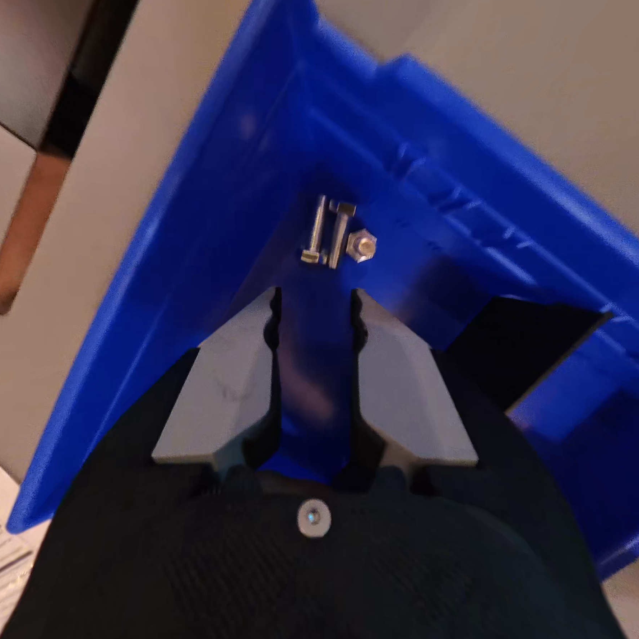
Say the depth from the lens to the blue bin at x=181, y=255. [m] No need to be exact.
about 0.10 meters
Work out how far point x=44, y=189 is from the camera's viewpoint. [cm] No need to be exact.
about 18 centimeters
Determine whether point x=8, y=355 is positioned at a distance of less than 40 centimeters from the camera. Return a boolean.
true
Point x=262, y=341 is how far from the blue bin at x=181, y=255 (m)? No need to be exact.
about 0.04 meters
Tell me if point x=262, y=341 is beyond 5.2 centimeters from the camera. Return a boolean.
true
